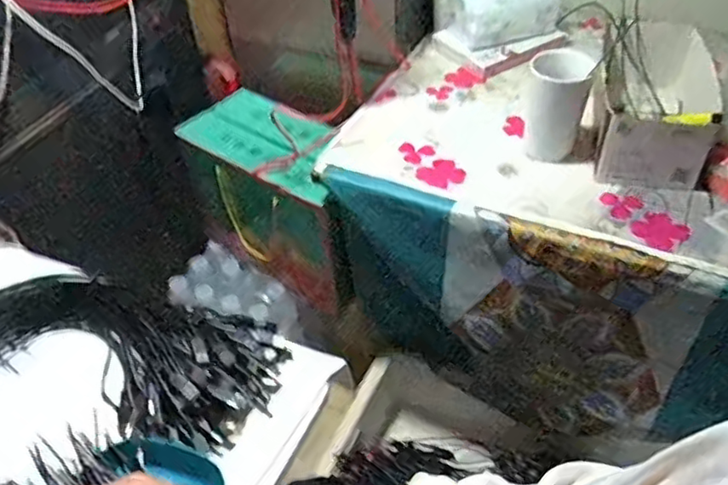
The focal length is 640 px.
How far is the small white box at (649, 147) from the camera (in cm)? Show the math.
Edges: (600, 147), (707, 156)
Real size ≈ 13.6 cm
Size in the image = sqrt((707 - 600)^2 + (156 - 147)^2) = 107 px
Depth = focal length * real size / size in the image = 640 * 13.6 / 107 = 81.3 cm
